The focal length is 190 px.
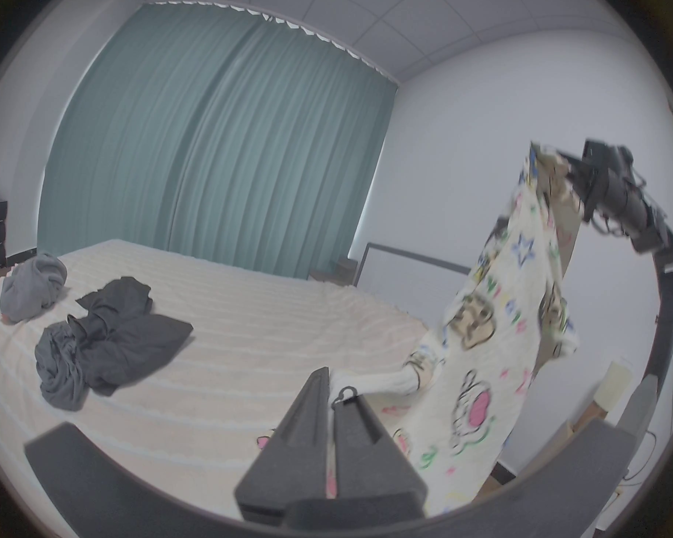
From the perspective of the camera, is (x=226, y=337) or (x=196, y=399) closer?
(x=196, y=399)

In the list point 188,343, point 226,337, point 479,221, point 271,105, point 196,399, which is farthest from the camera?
point 271,105

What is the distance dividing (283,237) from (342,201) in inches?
27.13

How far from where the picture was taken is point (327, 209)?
1829 millimetres

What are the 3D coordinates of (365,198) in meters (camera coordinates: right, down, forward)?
(0.311, -0.751, 1.951)

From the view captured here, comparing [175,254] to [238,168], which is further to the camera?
[238,168]

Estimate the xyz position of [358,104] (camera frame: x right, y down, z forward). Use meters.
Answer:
(0.243, -1.741, 1.625)

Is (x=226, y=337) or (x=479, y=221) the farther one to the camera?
(x=479, y=221)

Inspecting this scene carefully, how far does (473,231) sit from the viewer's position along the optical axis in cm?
92.7

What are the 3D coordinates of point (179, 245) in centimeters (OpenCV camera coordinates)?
(-130.0, -20.1, 128.0)

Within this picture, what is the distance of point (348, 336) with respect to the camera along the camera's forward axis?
0.763m

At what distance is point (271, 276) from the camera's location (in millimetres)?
1320

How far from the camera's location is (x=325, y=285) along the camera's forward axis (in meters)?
1.487

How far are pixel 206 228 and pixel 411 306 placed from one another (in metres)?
1.684

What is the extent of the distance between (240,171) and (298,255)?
0.916 metres

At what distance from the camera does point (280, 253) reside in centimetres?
172.2

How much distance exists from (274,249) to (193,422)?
156.3 cm

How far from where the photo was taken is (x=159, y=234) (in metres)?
1.165

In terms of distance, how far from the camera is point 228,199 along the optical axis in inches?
54.71

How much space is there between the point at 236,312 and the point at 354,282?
1258 millimetres

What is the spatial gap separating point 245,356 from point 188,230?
4.595 ft

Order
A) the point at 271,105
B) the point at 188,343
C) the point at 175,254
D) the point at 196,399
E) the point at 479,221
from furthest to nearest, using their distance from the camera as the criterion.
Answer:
the point at 271,105 > the point at 175,254 > the point at 479,221 > the point at 188,343 > the point at 196,399

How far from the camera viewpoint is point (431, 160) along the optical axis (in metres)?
1.265
